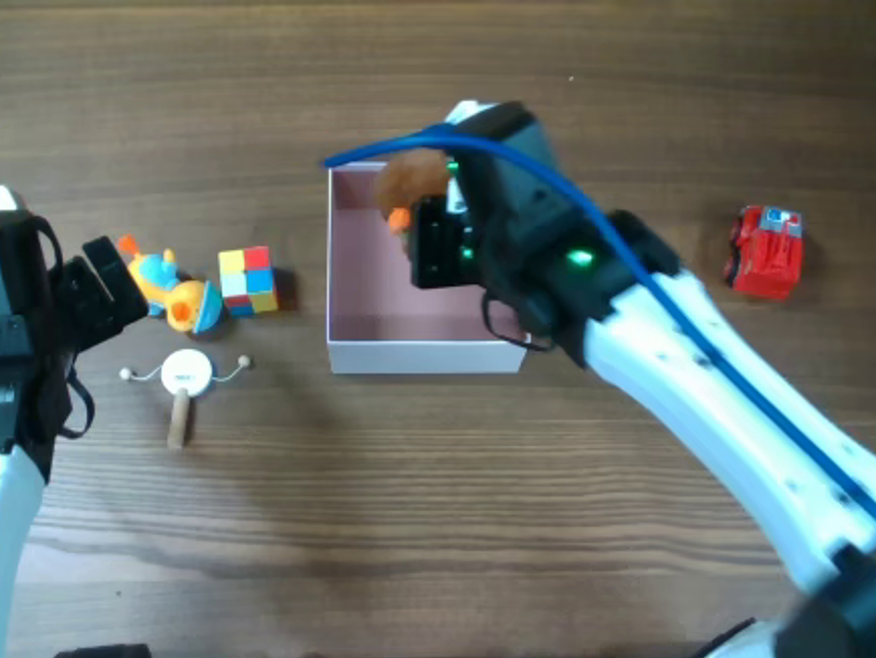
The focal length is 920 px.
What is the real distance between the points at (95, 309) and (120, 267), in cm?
3.8
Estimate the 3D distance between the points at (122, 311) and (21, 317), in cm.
16.1
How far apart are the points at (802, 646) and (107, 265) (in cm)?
53.3
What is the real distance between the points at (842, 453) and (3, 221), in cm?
49.2
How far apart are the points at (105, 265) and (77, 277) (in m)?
0.032
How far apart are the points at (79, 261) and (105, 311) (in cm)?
4.2
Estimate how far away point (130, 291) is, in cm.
70.9
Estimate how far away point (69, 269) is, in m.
0.673
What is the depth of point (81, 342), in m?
0.695
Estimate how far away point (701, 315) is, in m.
0.491
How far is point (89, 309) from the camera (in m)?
0.687
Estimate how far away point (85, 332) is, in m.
0.693
